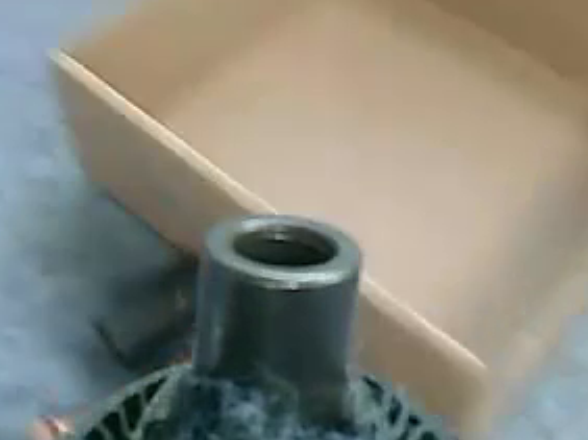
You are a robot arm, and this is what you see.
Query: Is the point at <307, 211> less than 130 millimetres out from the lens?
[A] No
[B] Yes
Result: A
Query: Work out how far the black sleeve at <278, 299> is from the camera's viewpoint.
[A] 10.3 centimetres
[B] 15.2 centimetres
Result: A
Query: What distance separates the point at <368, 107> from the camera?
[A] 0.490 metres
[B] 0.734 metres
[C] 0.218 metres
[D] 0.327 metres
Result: D
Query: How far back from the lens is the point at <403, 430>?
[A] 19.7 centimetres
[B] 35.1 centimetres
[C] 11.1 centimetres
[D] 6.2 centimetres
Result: C
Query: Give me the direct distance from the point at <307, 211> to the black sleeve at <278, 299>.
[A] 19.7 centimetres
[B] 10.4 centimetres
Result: A
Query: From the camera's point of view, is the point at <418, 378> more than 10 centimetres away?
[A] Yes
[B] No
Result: A
